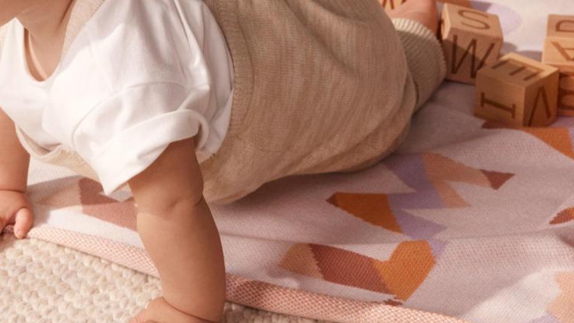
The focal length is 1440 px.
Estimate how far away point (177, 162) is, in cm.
80.5
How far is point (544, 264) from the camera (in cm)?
86.8
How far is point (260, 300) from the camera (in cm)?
86.7
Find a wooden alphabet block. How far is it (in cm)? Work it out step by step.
Position in the image: (517, 92)
Opposite edges: (475, 88), (556, 95)
Size in pixels = √((556 − 475)² + (95 − 88)²) = 81 px
Physical size ≈ 5.7 cm
Depth = focal length × physical size / size in pixels = 1440 × 5.7 / 81 = 101.3 cm
